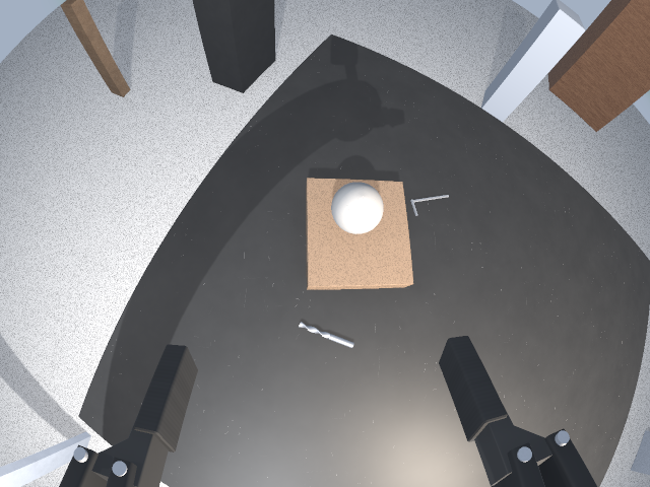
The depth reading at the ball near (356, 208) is 34.4 cm.
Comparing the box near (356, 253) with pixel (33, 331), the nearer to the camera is the box near (356, 253).
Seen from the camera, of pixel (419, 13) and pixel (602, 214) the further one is pixel (419, 13).
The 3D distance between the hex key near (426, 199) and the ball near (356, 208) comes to 18.1 cm.
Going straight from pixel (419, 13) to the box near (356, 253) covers 267.9 cm.
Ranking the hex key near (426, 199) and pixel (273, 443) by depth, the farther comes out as the hex key near (426, 199).
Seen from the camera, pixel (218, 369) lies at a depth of 37.0 cm.
